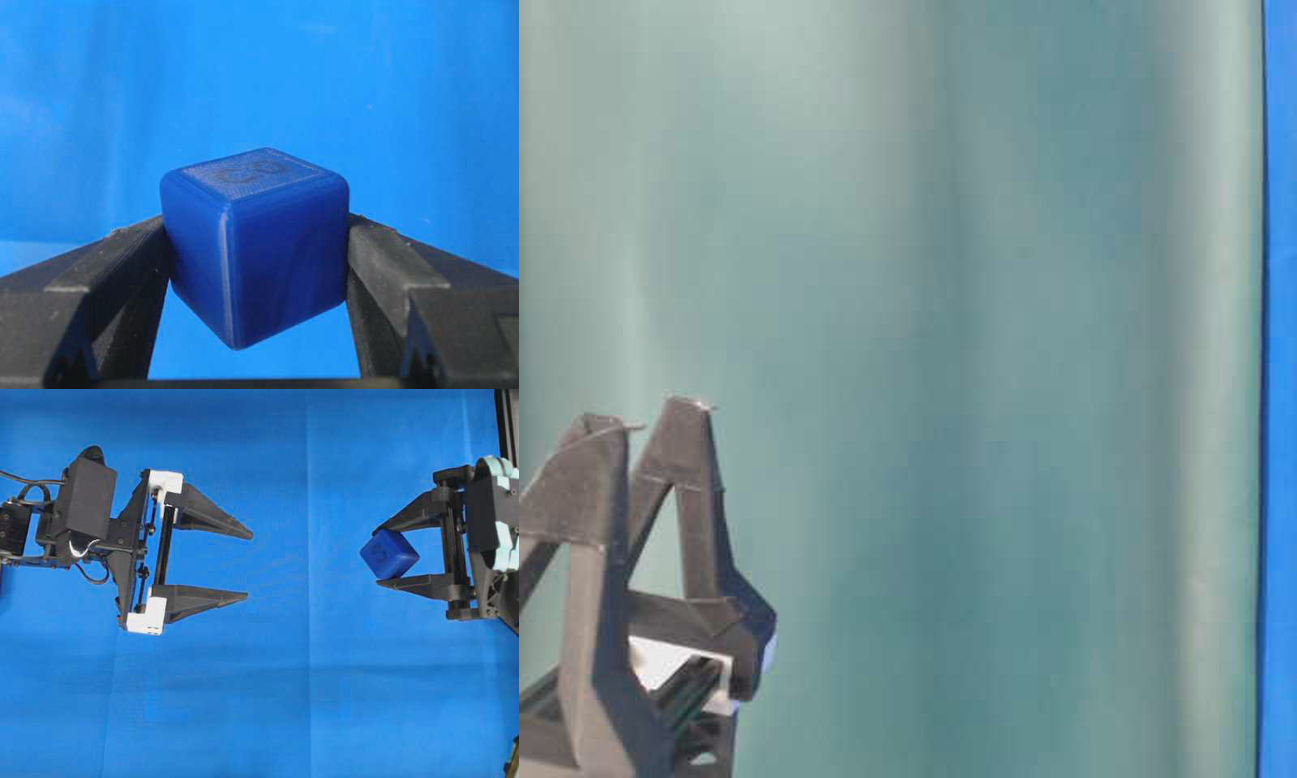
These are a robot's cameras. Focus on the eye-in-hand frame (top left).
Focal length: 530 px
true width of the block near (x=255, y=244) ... 0.045 meters
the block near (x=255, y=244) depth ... 0.116 meters
